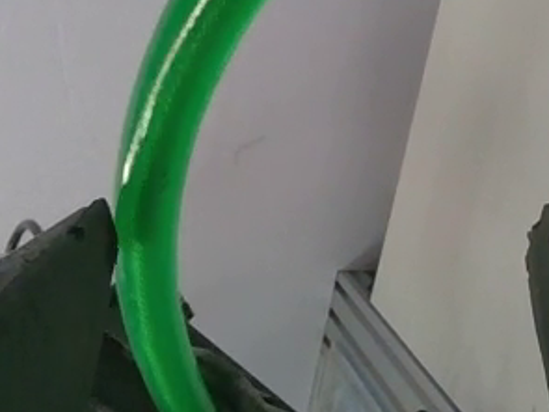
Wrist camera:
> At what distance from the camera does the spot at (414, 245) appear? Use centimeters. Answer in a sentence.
Looking through the camera, the spot at (414, 245) is about 66.3 cm away.
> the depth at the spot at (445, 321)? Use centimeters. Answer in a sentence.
The z-distance from the camera to the spot at (445, 321) is 61.2 cm.
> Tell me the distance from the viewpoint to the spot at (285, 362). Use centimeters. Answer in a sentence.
The distance between the lens and the spot at (285, 362) is 82.4 cm.
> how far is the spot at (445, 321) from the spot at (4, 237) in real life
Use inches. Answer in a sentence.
A straight line from the spot at (4, 237) to the spot at (445, 321) would be 14.3 in long.
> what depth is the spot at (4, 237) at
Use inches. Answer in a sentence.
The spot at (4, 237) sits 26.8 in from the camera.
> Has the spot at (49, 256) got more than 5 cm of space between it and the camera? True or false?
true
